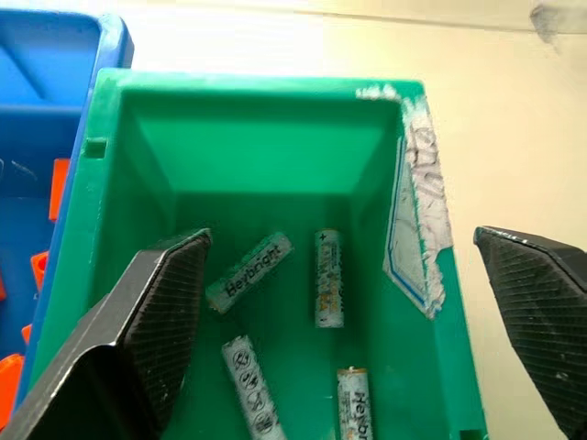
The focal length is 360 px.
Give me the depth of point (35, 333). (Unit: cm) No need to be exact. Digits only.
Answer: 11
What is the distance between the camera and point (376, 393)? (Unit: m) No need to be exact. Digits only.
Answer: 0.16
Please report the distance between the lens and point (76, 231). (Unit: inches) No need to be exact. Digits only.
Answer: 4
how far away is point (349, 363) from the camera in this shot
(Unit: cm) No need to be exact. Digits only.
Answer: 18
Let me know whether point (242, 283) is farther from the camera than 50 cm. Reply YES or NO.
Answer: NO
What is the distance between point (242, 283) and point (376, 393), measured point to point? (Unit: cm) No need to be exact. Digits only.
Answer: 8
